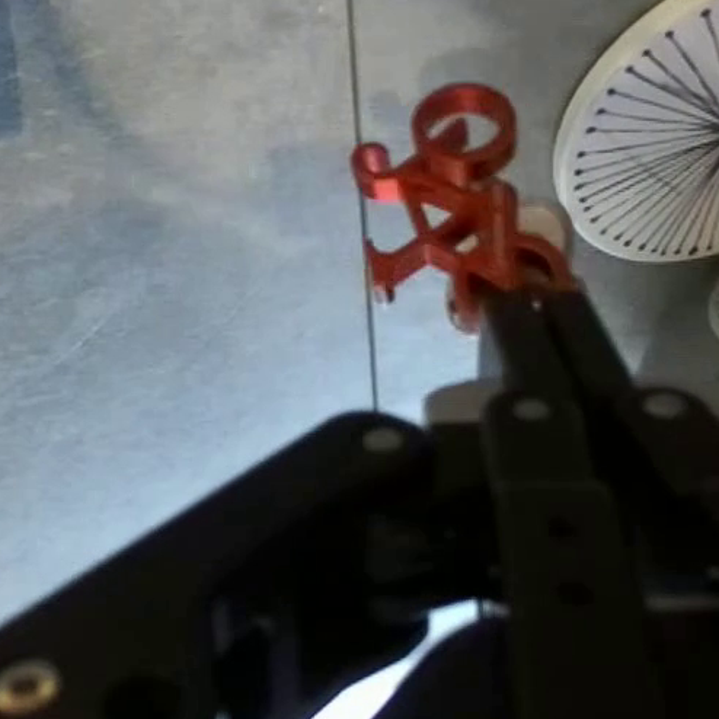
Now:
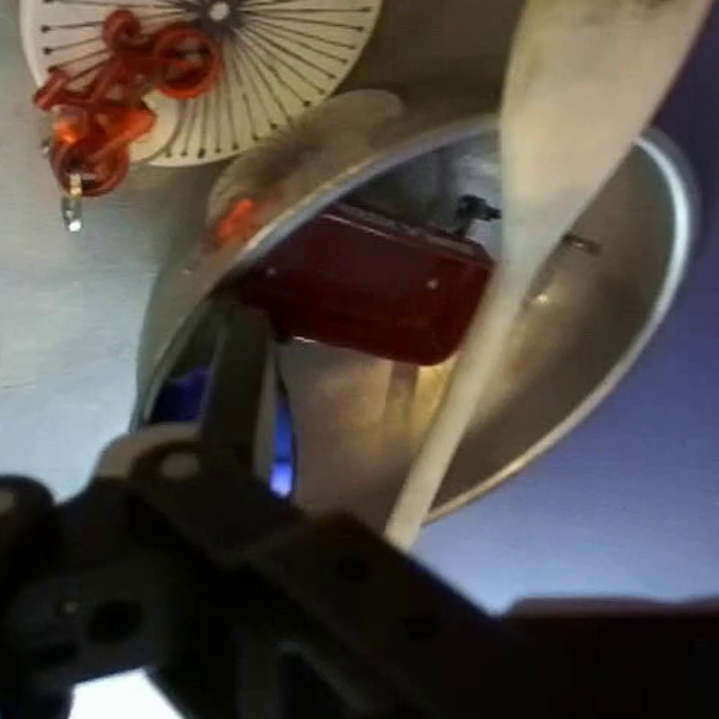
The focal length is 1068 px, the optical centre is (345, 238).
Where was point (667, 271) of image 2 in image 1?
out of view
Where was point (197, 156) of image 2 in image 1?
[687, 254]
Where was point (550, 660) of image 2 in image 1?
on the gripper
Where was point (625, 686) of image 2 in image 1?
on the gripper
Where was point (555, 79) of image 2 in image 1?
out of view
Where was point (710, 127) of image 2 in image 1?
out of view
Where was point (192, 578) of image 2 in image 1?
on the gripper
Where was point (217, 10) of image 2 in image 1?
out of view
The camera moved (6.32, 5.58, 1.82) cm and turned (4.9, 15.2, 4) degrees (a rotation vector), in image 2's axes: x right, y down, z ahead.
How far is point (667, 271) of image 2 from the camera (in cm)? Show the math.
In image 1: out of view, so can't triangulate
Depth ≈ 38.3 cm
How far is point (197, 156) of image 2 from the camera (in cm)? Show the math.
In image 1: (687, 254)
Lens distortion: small
Without the rotation = (687, 254) rotated by (-4.9, -15.2, -4) degrees = (397, 330)
Shift in x = 397 − 197 = 200 px
Pixels from centre = 397 − 345 = 52 px
Depth = (focal length × move right − pixels from centre × move ahead) / shift = (1068 × 6.32 − 52 × 1.82) / 200 = (6749.76 − 94.64) / 200 = 6655.12 / 200 = 33.3 cm
